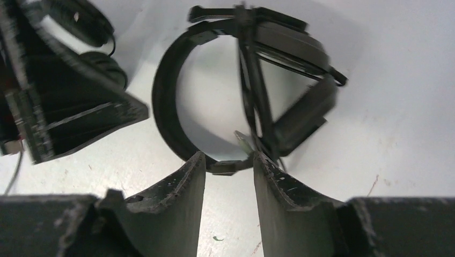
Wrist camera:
What is the separation between the fingertips and the earcup @ column 78, row 16, in centimeters? Round it. Answer in JSON.
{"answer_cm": 22}
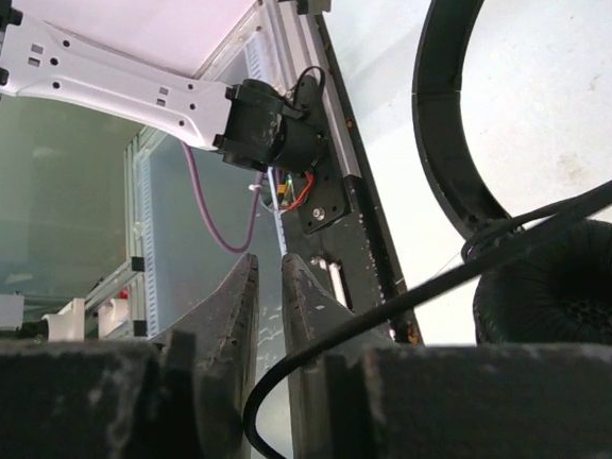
What is the separation between the fingertips and the black headphones @ column 550, row 304, in centimeters? Round it. Answer in JSON.
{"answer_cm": 9}
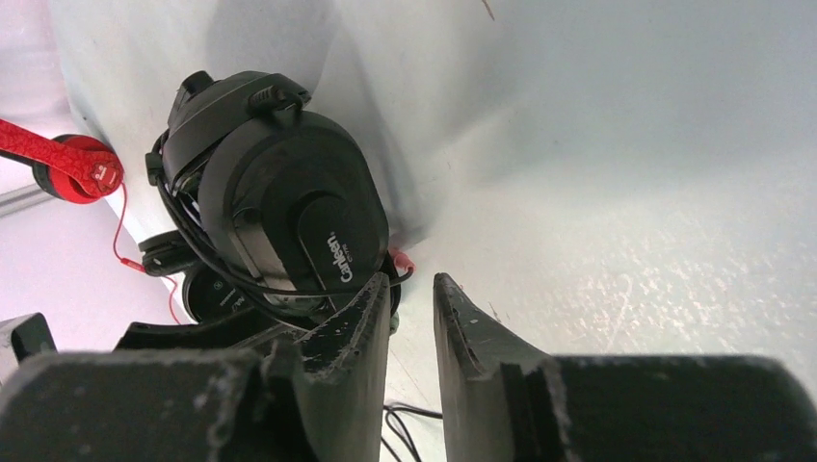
What is the separation between the fingertips and the ear cup @ column 169, row 257, in centimeters? Round it. Answer in JSON.
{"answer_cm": 30}
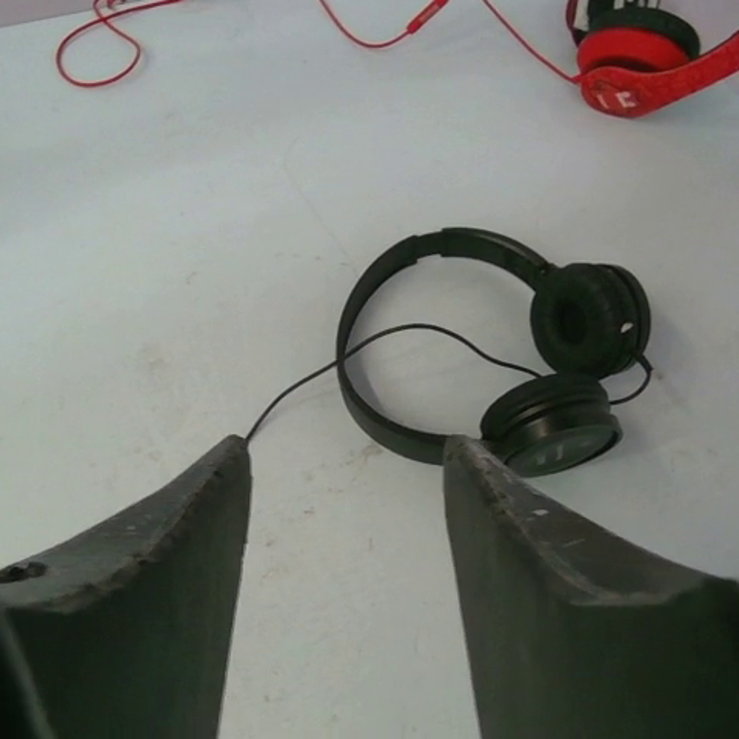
What is the separation between the fingertips and the padded headset @ column 551, row 427, in centimeters? Round it. Answer in JSON.
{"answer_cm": 20}
